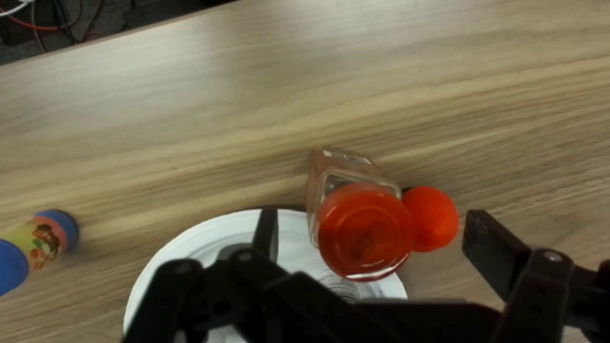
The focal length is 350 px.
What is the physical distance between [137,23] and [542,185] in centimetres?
128.4

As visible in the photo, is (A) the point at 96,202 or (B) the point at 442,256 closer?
(A) the point at 96,202

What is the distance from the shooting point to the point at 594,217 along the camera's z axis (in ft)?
0.900

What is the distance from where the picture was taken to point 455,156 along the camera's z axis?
0.258m

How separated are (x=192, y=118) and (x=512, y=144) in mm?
231

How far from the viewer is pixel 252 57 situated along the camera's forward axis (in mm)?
235

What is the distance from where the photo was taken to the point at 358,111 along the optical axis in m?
0.247

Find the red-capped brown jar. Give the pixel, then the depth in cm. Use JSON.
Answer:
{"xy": [328, 190], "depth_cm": 16.8}

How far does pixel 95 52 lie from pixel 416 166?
0.769 feet

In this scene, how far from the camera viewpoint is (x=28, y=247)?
0.693 ft

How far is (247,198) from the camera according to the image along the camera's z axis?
10.19 inches

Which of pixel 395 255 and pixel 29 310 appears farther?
pixel 29 310

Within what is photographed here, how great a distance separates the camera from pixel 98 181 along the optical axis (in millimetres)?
251

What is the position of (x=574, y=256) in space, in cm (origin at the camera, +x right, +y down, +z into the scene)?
(21.7, 6.7, 28.2)

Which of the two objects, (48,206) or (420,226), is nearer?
(420,226)

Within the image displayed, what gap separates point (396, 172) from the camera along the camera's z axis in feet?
0.849

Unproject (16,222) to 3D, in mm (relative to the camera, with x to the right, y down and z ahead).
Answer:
(-212, 36, 256)

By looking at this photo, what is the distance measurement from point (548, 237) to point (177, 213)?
0.289 metres
